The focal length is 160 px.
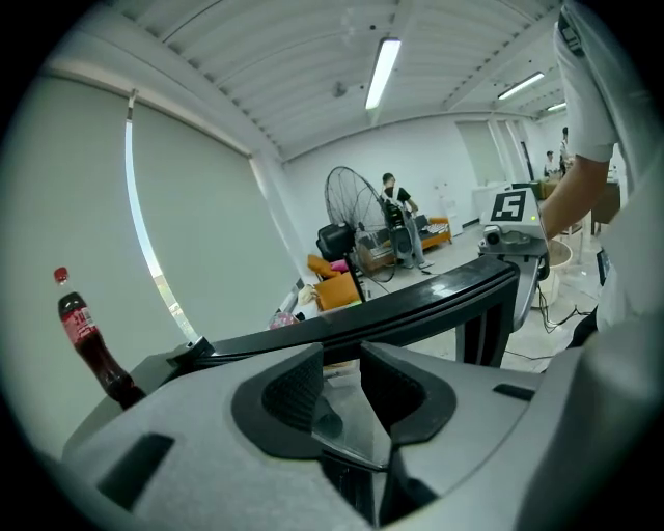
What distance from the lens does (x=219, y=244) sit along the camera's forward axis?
3.244 feet

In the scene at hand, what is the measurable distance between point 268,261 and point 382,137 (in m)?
3.208

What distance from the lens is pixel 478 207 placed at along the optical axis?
2.736 m

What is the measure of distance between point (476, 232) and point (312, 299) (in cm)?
334.8

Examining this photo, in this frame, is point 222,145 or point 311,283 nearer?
point 222,145

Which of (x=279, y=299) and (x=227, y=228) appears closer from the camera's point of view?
(x=227, y=228)

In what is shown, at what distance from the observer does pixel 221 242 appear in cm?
101.4

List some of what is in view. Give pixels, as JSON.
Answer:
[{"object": "top rail", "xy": [416, 307]}]

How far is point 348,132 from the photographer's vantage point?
250.6cm

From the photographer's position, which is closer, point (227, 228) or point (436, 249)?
point (227, 228)

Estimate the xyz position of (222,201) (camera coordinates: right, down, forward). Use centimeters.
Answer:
(-99.5, -55.9, 113.1)

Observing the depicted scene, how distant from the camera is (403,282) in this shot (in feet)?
7.022

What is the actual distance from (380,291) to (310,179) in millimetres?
2444

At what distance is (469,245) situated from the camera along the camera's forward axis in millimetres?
2235

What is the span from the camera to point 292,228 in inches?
85.21

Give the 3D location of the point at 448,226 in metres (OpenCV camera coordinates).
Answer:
(2.037, -0.721, 2.476)

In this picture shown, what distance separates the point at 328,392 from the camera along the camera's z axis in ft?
3.408

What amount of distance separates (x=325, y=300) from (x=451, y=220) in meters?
2.994
